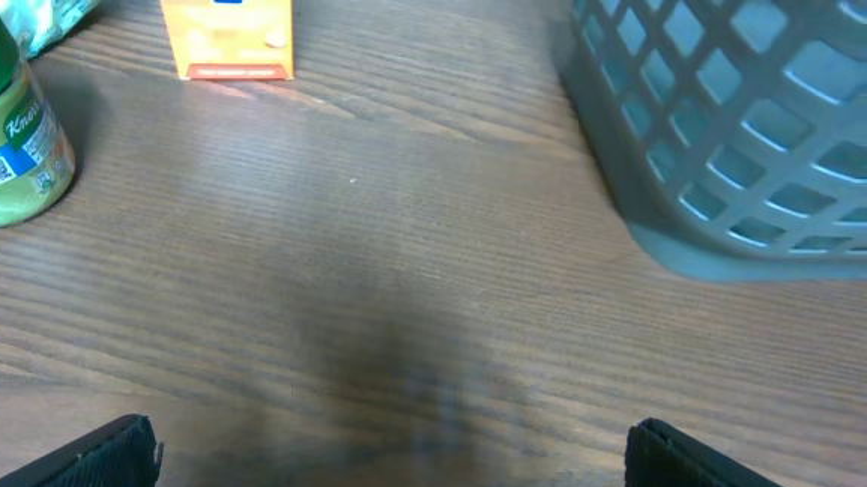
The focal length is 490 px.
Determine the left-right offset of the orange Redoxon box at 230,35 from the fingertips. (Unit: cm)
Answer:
8.9 centimetres to the left.
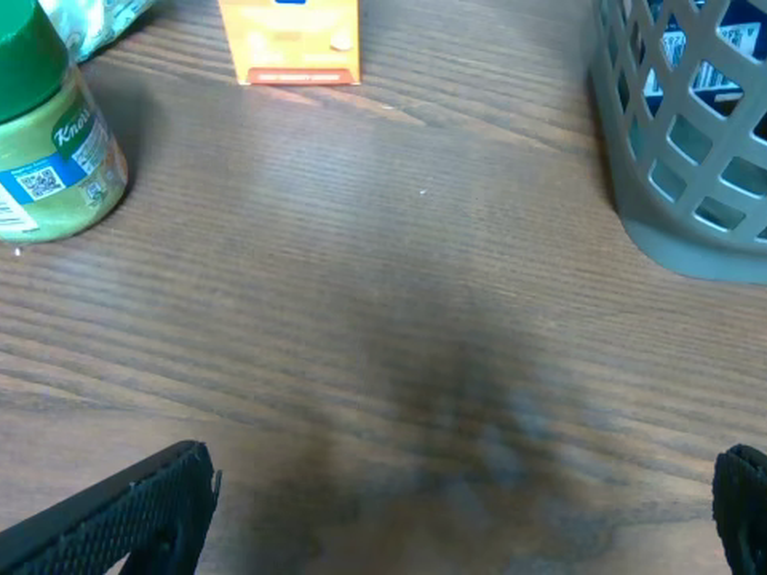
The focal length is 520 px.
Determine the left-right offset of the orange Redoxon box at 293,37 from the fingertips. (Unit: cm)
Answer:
8.9 centimetres to the left.
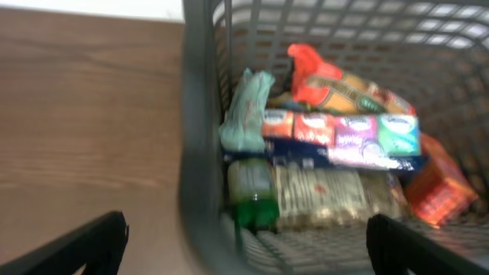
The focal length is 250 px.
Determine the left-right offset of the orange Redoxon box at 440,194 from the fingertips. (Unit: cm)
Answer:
24.6 centimetres to the right.
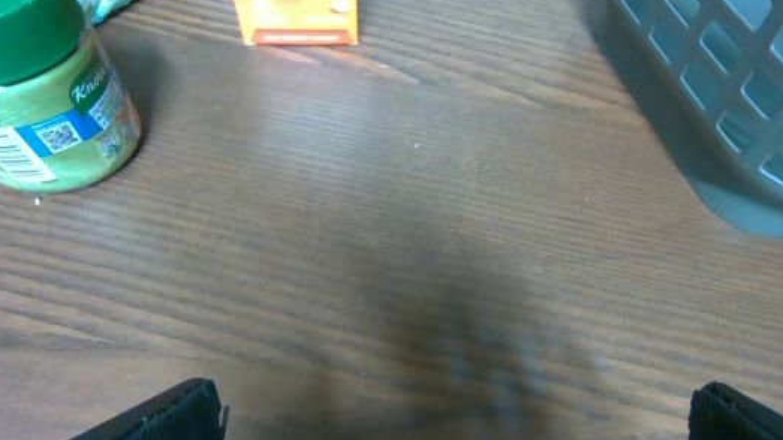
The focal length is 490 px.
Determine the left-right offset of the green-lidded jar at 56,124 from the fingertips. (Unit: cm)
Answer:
15.8 centimetres to the left.
